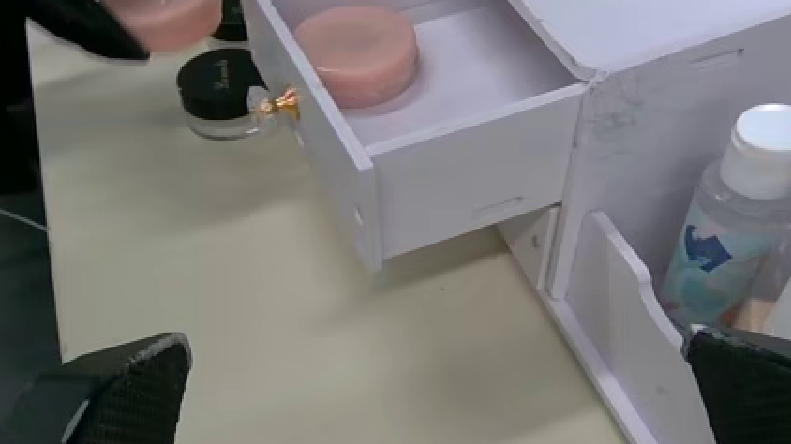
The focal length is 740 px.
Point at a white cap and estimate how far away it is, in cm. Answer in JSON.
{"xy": [775, 137], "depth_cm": 21.5}
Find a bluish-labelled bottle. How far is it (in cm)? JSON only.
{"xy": [746, 203], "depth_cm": 22.8}
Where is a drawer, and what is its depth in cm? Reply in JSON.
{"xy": [467, 152], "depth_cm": 23.6}
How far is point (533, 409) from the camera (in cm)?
29.4
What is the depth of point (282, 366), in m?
0.309
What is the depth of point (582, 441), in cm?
28.4
